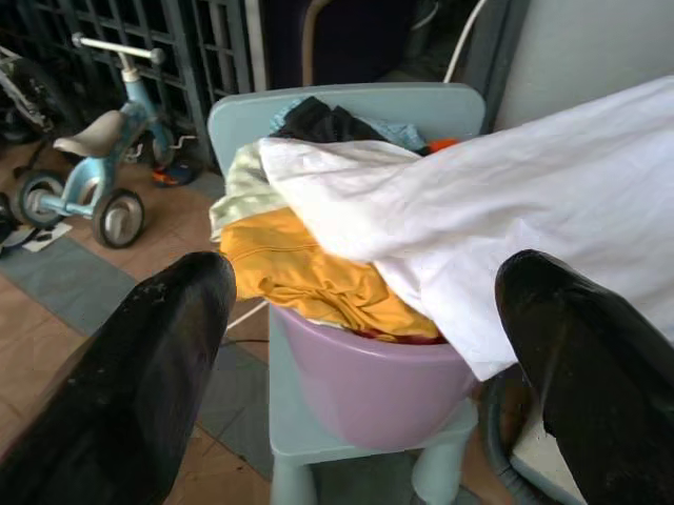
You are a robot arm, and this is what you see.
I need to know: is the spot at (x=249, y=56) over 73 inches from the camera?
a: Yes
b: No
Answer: b
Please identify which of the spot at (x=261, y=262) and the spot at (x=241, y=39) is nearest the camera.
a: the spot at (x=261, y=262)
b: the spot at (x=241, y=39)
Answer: a
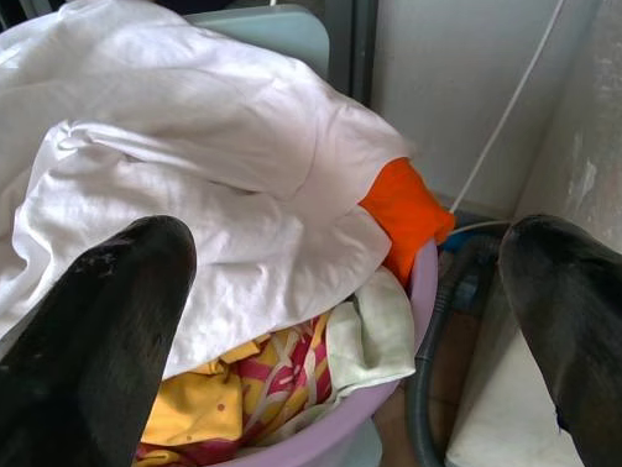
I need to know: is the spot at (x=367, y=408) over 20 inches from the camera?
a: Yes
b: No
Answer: b
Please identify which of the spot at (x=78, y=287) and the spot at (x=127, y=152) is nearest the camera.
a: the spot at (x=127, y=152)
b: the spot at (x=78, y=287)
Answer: b
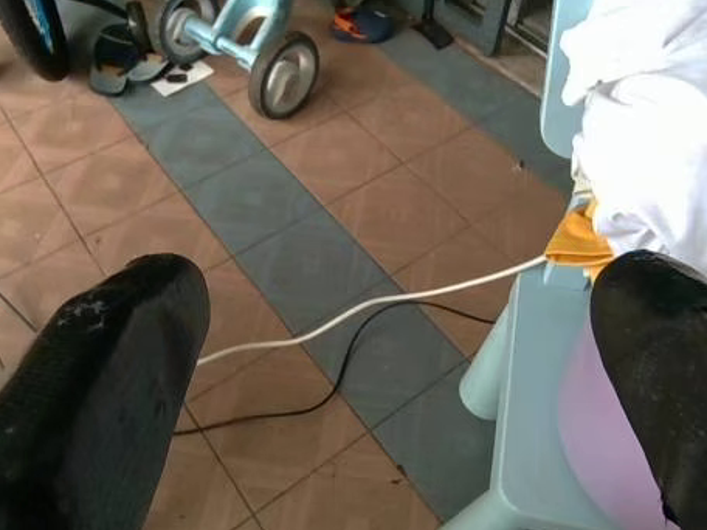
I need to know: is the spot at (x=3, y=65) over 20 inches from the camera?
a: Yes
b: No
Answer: a
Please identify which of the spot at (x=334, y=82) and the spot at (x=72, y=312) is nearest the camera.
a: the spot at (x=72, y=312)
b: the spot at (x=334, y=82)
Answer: a
